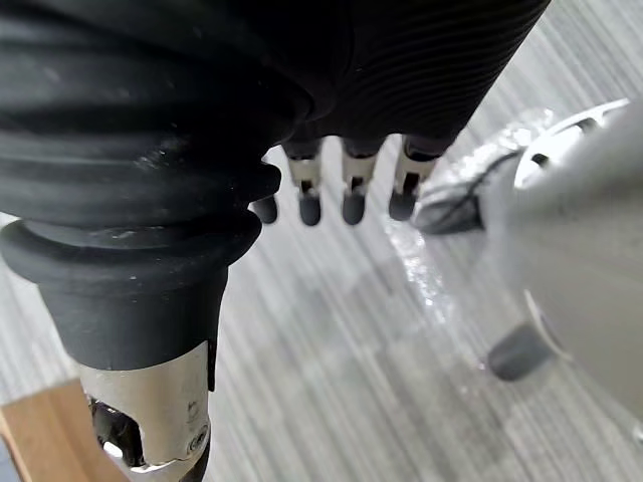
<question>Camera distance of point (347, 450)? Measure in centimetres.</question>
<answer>About 67.8 centimetres.</answer>
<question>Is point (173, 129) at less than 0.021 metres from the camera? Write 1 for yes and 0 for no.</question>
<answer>0</answer>
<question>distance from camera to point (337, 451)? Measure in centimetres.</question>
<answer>Point (337, 451) sits about 68.6 centimetres away.</answer>
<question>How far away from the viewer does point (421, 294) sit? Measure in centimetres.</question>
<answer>Close to 60.1 centimetres.</answer>
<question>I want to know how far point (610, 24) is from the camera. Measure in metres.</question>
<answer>It's roughly 0.500 metres from the lens.</answer>
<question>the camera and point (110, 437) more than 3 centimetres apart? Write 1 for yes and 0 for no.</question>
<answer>1</answer>
